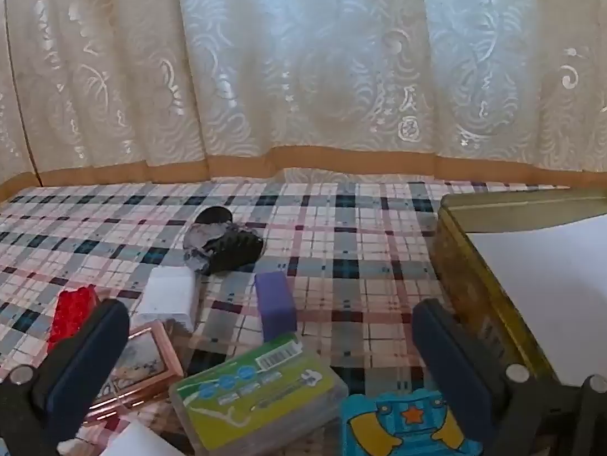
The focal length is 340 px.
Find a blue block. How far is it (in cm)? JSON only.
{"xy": [277, 307], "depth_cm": 18.0}
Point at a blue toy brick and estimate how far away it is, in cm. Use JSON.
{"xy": [396, 440], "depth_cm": 10.8}
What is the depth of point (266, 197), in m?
0.38
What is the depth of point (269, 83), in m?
0.38
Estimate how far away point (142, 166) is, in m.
0.44
